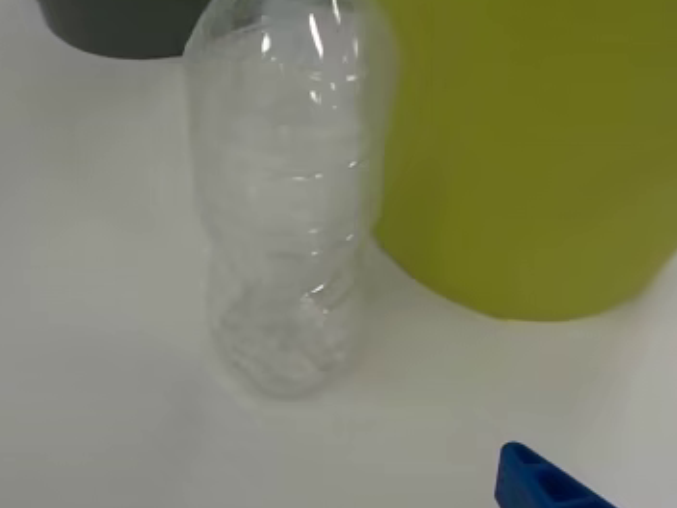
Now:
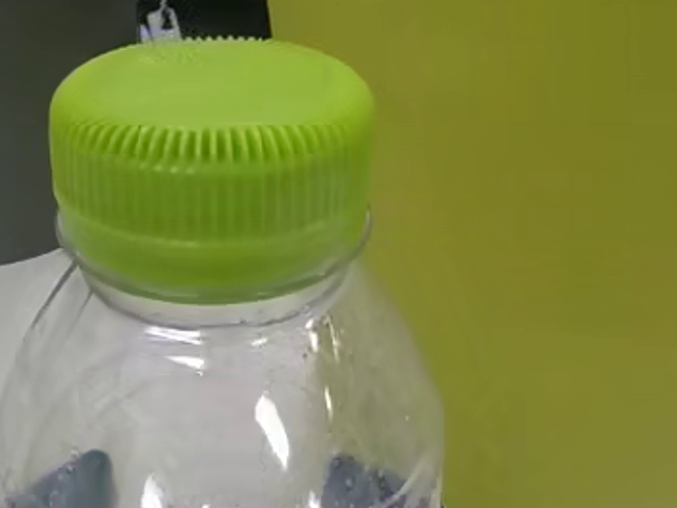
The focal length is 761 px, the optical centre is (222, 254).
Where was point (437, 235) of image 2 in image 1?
[432, 25]
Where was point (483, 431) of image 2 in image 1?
[447, 167]
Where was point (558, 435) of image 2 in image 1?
[487, 168]
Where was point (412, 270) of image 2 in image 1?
[418, 50]
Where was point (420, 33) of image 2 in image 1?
out of view
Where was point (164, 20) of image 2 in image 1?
out of view
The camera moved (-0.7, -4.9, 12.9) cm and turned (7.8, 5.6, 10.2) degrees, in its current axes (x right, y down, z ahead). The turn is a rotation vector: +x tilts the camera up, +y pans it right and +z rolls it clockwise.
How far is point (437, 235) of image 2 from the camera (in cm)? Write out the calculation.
Same point in image 1: (432, 25)
Lens distortion: small
Corrected for the turn = (432, 25) rotated by (-7.8, -5.6, -10.2) degrees = (316, 112)
Disparity in y = 112 - 235 = -123 px
Pixels from centre = 112 - 254 = -142 px
Depth = (focal length * move down - pixels from centre * move ahead) / disparity = (761 * (-4.9) - (-142) * 12.9) / (-123) = (-3728.9 - (-1831.8)) / (-123) = -1897.1 / (-123) = 15.4 cm
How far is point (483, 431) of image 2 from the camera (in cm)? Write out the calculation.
Same point in image 1: (447, 167)
Lens distortion: small
Corrected for the turn = (447, 167) rotated by (-7.8, -5.6, -10.2) degrees = (358, 241)
Disparity in y = 241 - 431 = -190 px
Pixels from centre = 241 - 254 = -13 px
Depth = (focal length * move down - pixels from centre * move ahead) / disparity = (761 * (-4.9) - (-13) * 12.9) / (-190) = (-3728.9 - (-167.7)) / (-190) = -3561.2 / (-190) = 18.7 cm
